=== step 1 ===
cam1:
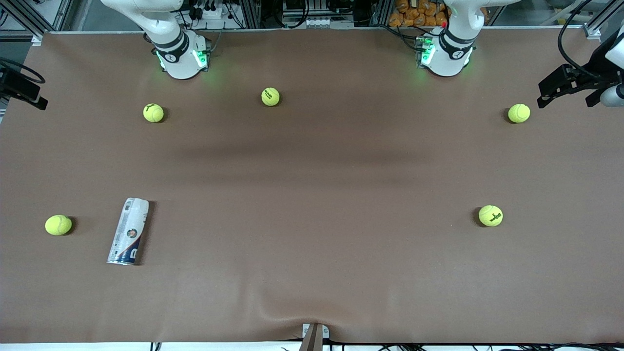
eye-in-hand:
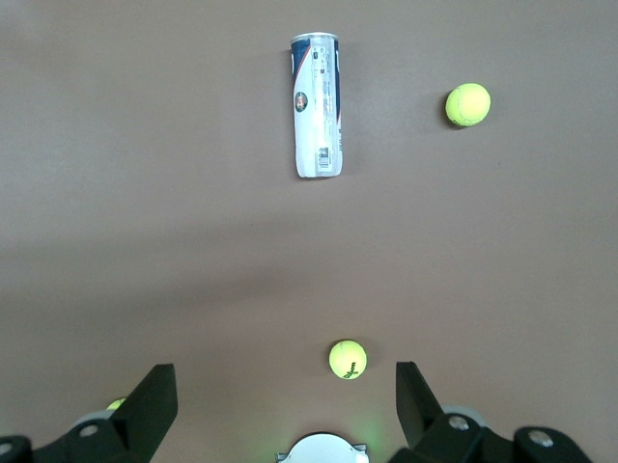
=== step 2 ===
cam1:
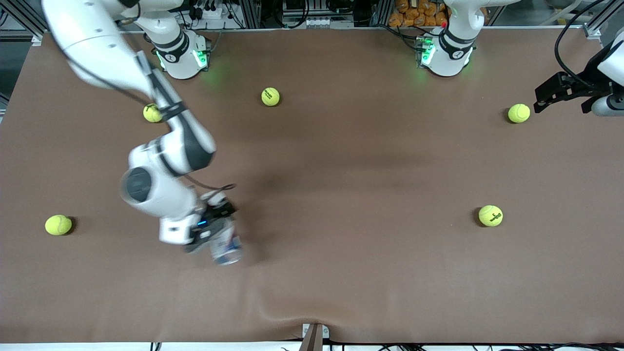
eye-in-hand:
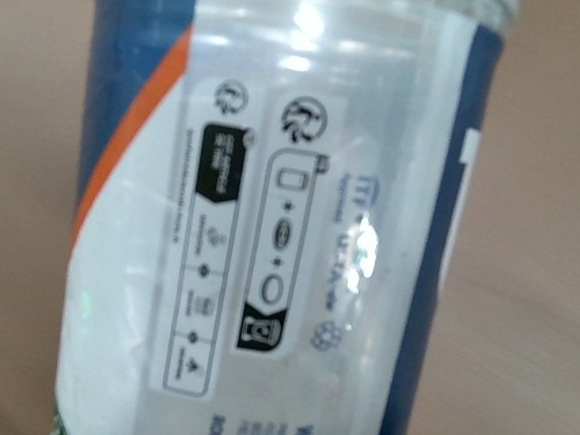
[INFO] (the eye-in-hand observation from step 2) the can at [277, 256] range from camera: 0.082 metres
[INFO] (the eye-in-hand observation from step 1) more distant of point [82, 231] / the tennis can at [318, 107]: Point [82, 231]
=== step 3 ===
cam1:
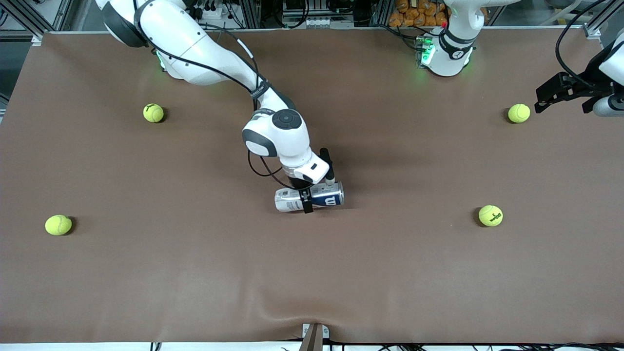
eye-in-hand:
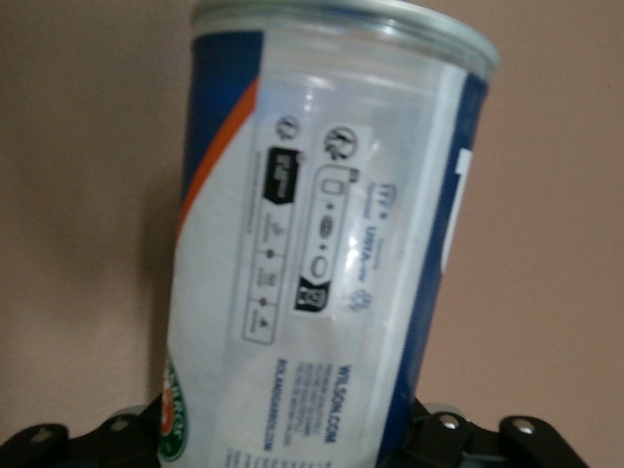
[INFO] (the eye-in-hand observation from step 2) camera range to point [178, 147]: 0.081 metres
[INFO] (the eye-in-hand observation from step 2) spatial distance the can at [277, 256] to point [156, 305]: 0.021 metres
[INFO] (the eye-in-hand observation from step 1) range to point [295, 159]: 0.649 metres
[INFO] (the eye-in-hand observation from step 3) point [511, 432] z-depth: 0.100 metres
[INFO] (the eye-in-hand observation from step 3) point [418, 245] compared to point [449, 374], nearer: Point [418, 245]
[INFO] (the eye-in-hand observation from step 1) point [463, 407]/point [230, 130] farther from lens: Point [463, 407]
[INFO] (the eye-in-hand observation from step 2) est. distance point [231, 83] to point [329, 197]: 0.023 metres
